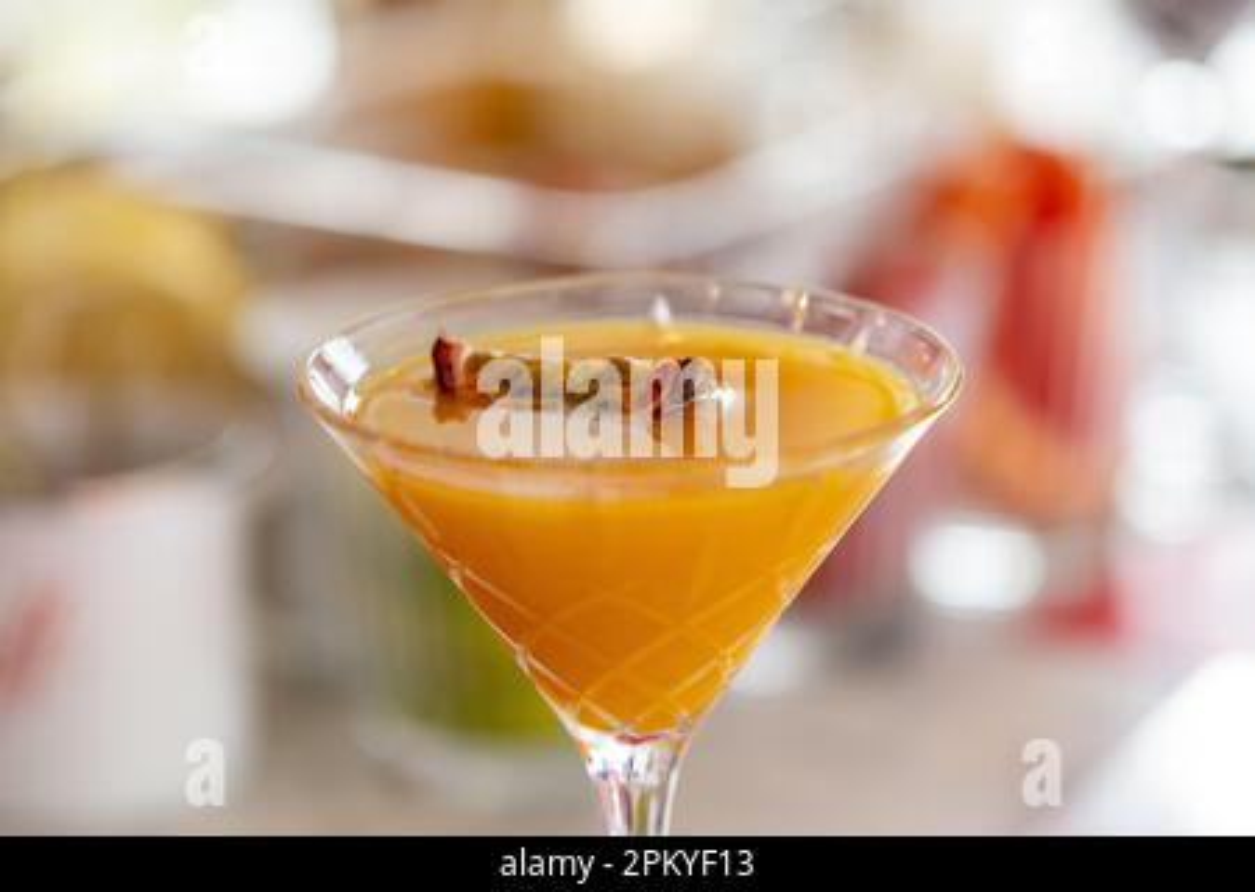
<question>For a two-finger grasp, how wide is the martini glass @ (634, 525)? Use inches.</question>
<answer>3.5</answer>
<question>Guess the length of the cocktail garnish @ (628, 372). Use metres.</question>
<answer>0.044</answer>
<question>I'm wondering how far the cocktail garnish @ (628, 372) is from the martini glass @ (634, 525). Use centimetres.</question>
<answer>2.4</answer>
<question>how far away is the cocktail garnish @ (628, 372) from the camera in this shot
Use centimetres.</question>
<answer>51.6</answer>
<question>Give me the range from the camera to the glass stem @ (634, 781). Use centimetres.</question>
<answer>56.0</answer>
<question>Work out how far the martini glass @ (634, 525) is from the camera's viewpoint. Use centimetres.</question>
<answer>50.9</answer>
